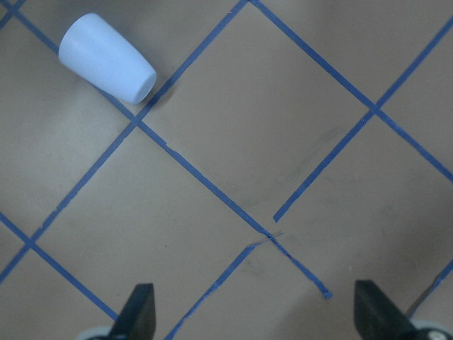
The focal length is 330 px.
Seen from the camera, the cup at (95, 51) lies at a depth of 15.8 in.
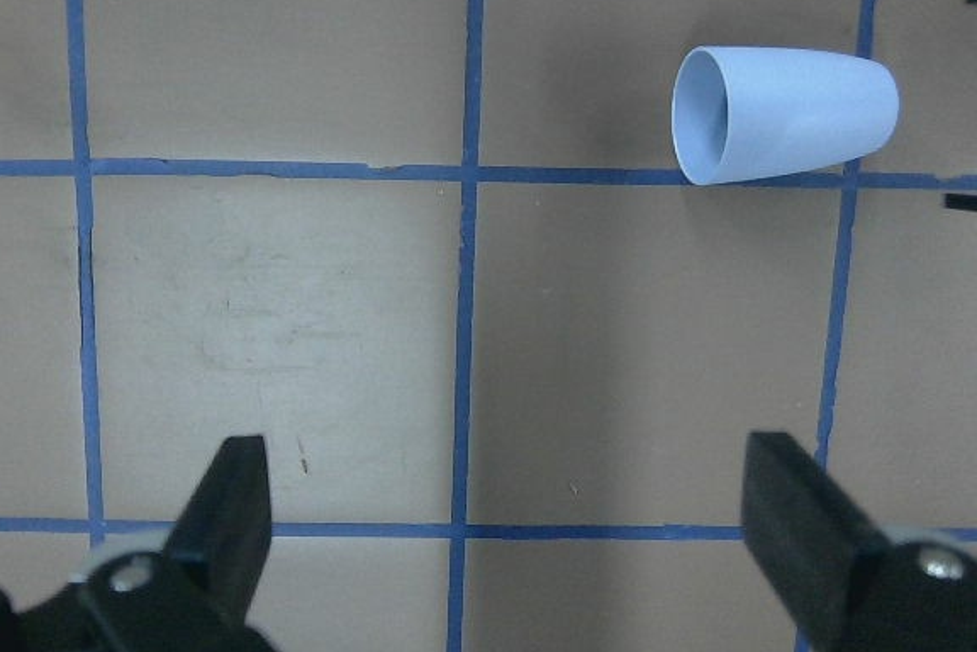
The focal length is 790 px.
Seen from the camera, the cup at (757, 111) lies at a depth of 16.5 in.
